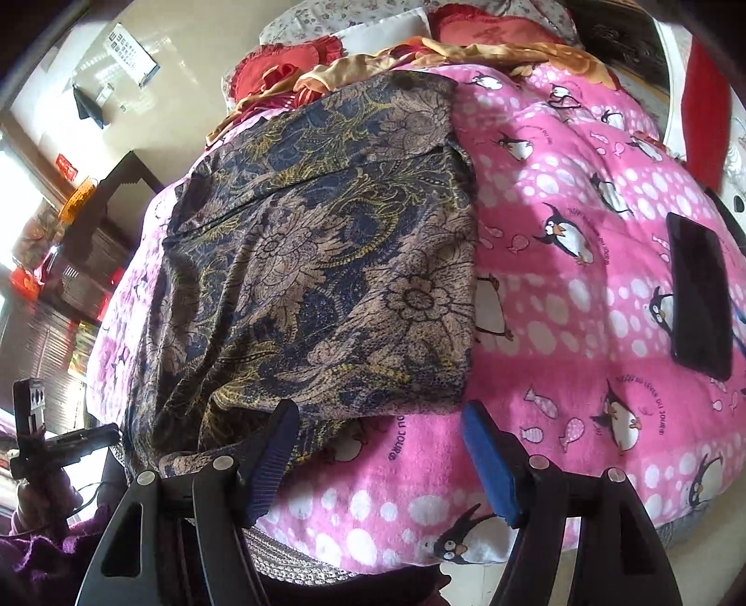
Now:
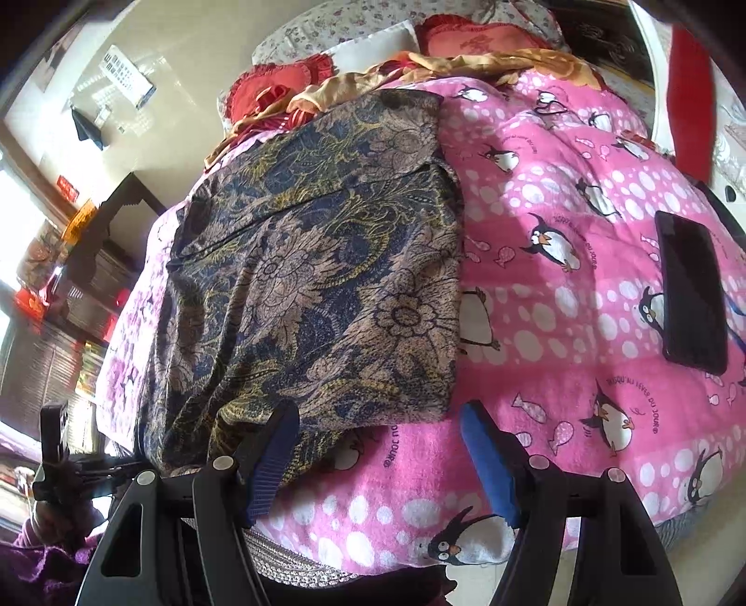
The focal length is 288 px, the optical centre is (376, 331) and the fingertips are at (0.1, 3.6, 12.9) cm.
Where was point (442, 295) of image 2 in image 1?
[457, 279]
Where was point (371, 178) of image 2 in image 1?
[381, 157]
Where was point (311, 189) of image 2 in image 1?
[316, 167]
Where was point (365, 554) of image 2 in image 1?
[367, 552]
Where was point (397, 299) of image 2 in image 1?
[409, 280]
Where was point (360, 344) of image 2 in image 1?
[369, 326]
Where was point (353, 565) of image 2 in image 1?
[353, 563]
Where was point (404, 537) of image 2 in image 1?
[409, 535]
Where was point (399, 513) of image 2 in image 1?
[405, 509]
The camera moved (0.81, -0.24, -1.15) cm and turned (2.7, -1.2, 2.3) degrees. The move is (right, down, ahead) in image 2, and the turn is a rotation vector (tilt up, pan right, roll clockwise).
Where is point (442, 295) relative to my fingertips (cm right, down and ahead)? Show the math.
Match in image 1: (457, 279)
Lens distortion: small
Corrected for the turn = (457, 279) rotated by (-2.7, 1.2, -2.3) degrees = (461, 289)
Parallax in x = 461 − 442 = 19 px
Pixels from centre = 461 − 376 = 85 px
Depth = (focal length × move right − pixels from centre × move ahead) ÷ parallax = (288 × 0.81 − 85 × (-1.15)) ÷ 19 = (233.28 − (-97.75)) ÷ 19 = 331.03 ÷ 19 = 17.4 cm
Right of the camera = (x − centre x) × depth ÷ focal length = (442 − 376) × 17.4 ÷ 288 = 4.0 cm
Down from the camera = (y − centre y) × depth ÷ focal length = (295 − 331) × 17.4 ÷ 288 = -2.2 cm
From the fingertips = (right, down, depth) − fingertips = (4.0, -2.2, 17.4) − (0.1, 3.6, 12.9) = (3.9, -5.8, 4.5) cm
Between the fingers? no
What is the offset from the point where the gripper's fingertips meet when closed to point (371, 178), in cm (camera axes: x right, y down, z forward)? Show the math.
Match in image 1: (381, 157)
Lens distortion: too large to triangulate
Depth ≈ 26.7 cm
Right of the camera ≈ -0.4 cm
Down from the camera ≈ -15.8 cm
From the fingertips = (right, down, depth) − fingertips = (-0.4, -15.8, 26.7) − (0.1, 3.6, 12.9) = (-0.5, -19.4, 13.8) cm
Between the fingers? no
